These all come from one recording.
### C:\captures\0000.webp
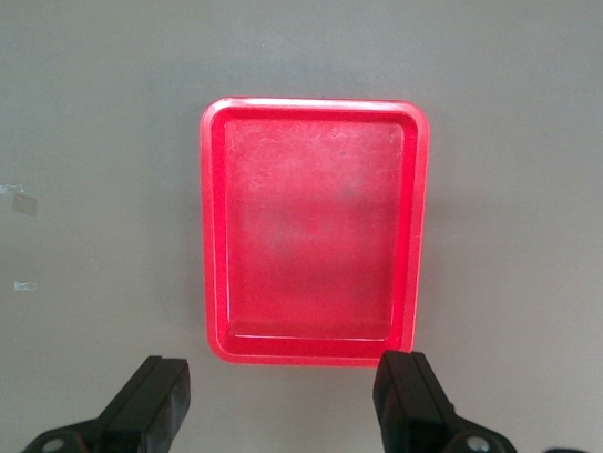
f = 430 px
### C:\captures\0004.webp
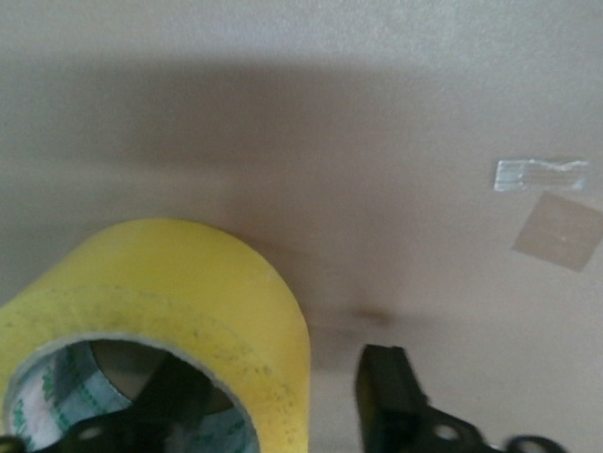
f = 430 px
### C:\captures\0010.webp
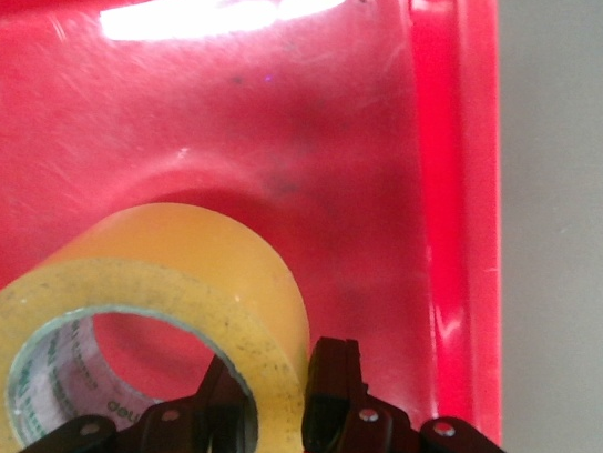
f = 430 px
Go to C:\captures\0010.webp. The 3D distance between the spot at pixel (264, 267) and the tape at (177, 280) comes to 3.6 cm.
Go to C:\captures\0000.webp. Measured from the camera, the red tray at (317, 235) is 54.8 cm away.
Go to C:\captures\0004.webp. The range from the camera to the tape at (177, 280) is 12.1 cm.
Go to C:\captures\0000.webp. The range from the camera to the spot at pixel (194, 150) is 53.4 cm.
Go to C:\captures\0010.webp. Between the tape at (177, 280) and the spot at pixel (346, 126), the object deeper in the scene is the spot at pixel (346, 126).
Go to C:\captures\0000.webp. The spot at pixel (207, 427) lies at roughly 61.9 cm from the camera.
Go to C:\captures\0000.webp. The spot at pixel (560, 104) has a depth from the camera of 50.0 cm.
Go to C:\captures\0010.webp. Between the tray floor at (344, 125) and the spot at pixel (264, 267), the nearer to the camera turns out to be the spot at pixel (264, 267).
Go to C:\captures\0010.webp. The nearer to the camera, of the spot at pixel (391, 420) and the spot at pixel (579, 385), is the spot at pixel (391, 420).
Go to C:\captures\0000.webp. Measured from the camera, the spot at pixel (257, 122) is 52.0 cm away.
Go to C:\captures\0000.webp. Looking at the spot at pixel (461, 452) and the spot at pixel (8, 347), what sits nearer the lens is the spot at pixel (461, 452).
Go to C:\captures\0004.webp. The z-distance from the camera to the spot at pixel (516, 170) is 14.4 cm.
